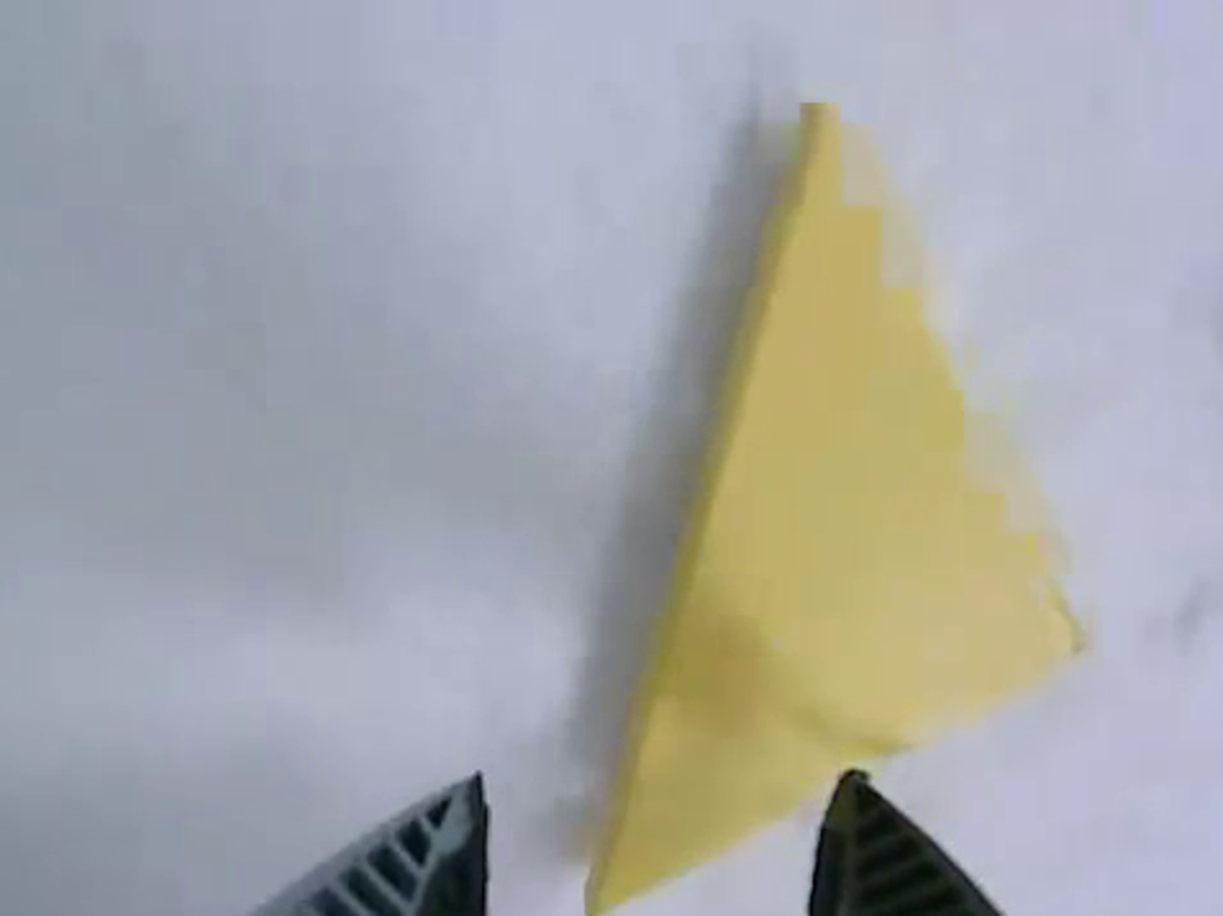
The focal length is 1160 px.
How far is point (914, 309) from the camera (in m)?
0.134
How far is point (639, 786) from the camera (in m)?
0.155
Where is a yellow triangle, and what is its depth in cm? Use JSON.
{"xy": [865, 596], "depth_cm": 14.6}
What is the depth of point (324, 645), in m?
0.152
